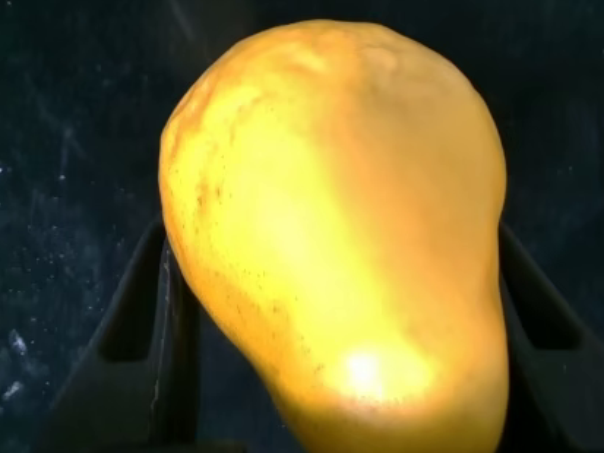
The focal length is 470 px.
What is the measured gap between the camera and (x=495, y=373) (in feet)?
0.224

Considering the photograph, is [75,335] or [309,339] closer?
[309,339]

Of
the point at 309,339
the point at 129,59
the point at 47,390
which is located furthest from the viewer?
the point at 47,390

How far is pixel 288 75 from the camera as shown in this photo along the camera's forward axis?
0.078 meters

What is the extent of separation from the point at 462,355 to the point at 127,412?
49 millimetres

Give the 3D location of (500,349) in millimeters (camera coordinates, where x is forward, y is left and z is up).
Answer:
(72, -30, -18)

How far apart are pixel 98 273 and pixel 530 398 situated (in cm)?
11.1

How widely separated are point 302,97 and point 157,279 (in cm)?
4.6

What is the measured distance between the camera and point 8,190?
0.402ft

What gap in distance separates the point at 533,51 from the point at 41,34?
130 mm

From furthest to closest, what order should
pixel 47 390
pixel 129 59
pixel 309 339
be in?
1. pixel 47 390
2. pixel 129 59
3. pixel 309 339

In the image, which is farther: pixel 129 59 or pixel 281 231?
pixel 129 59

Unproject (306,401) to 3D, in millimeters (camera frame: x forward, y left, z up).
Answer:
(65, -1, -24)

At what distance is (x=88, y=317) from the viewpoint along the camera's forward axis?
0.446ft

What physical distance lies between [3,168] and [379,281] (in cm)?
10.8

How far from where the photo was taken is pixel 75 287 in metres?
0.133

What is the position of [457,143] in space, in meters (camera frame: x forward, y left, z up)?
(0.081, -0.026, 0.014)

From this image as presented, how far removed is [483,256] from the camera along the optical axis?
3.04 inches

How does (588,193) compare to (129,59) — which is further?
(588,193)

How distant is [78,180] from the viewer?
12.5 cm

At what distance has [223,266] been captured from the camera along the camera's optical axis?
7.4 centimetres

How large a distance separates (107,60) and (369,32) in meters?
0.068

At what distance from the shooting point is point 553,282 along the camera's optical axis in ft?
0.514
